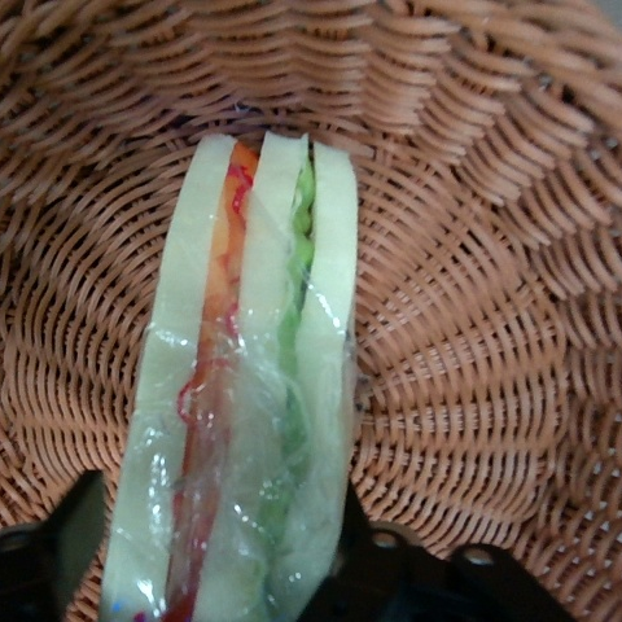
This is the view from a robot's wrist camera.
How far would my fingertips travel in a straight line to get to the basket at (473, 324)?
0.096 m
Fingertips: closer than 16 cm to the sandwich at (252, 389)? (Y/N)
Y
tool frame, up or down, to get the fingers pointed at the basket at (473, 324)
up
